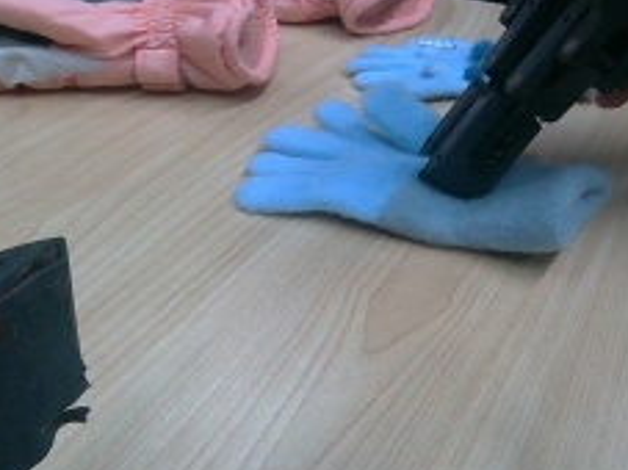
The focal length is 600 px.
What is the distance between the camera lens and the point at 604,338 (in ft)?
0.588

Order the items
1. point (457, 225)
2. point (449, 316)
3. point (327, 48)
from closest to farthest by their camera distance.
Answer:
point (449, 316) < point (457, 225) < point (327, 48)

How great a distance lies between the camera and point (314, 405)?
6.21 inches

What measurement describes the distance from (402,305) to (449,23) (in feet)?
0.983

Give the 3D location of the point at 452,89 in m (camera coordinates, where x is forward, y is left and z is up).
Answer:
(0.317, -0.073, 0.076)

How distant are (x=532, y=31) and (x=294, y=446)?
16.6 cm

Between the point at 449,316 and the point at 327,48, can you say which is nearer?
the point at 449,316

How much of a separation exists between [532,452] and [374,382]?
43 mm

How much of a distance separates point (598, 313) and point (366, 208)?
0.276 feet

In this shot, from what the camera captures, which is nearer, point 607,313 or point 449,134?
point 607,313

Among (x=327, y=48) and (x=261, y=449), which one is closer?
(x=261, y=449)

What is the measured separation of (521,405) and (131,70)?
0.244 meters

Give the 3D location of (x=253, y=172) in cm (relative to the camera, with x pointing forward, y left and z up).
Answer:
(24.9, 2.5, 2.6)

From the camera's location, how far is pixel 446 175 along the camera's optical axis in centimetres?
21.7

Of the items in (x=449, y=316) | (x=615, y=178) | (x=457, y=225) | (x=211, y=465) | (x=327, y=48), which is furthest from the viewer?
(x=327, y=48)

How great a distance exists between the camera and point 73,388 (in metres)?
0.090

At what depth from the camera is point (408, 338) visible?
17.8 centimetres

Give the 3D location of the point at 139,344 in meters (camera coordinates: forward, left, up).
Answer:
(0.174, 0.051, -0.032)

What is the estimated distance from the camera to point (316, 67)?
0.351 meters

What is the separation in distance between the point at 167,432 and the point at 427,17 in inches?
14.46

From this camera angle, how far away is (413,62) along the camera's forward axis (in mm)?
344

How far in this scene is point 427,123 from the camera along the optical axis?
9.99 inches

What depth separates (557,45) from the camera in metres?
0.183
